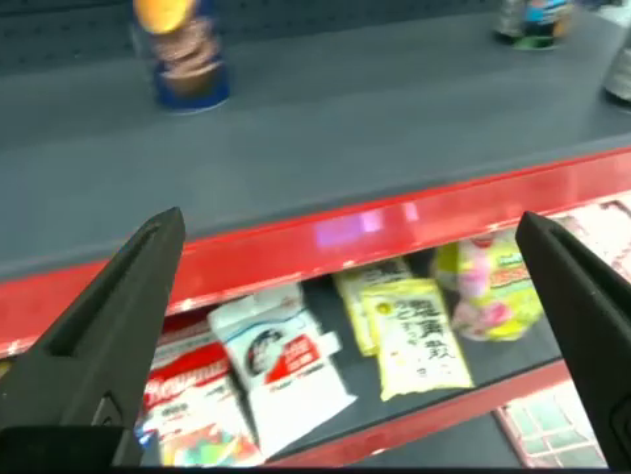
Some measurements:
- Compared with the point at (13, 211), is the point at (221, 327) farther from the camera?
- Yes.
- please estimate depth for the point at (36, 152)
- About 338 mm.
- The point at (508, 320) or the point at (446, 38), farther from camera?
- The point at (508, 320).
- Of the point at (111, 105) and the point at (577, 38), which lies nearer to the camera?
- The point at (111, 105).
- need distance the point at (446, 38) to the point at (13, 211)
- About 453 mm.
